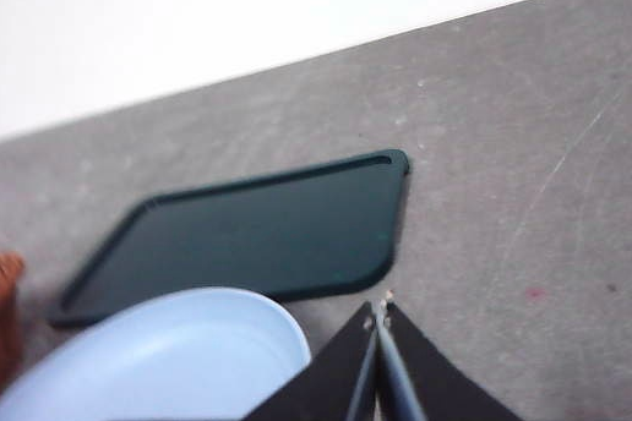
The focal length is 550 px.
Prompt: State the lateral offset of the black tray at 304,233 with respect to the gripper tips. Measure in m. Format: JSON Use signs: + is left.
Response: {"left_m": 0.054}

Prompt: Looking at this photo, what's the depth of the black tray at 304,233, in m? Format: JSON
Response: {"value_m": 0.398}

